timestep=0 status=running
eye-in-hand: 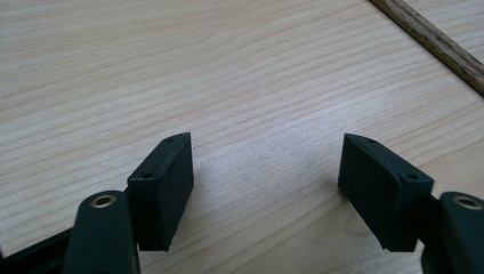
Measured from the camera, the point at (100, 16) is 16 cm away.
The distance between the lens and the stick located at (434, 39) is 15 cm.
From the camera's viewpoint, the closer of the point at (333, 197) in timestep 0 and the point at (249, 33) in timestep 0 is the point at (333, 197) in timestep 0.
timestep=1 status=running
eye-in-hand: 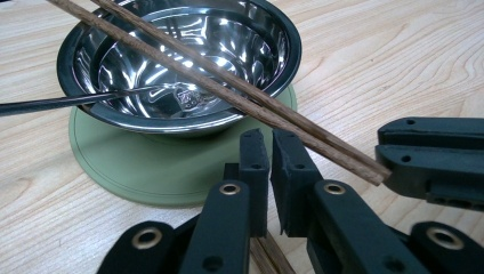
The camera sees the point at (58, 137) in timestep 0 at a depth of 12 cm.
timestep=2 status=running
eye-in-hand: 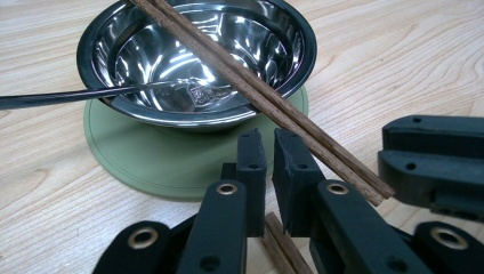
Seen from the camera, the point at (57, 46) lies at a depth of 22 cm.
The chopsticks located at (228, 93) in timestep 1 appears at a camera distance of 11 cm.
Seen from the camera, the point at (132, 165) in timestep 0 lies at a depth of 11 cm.
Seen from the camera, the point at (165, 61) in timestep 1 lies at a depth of 12 cm.
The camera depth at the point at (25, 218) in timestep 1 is 14 cm.
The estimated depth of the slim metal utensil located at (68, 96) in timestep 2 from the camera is 10 cm.
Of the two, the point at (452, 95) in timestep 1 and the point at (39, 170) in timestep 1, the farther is the point at (452, 95) in timestep 1.
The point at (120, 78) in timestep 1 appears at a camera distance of 16 cm.
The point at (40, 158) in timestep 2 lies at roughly 16 cm from the camera.
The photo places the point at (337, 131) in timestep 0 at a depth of 12 cm.
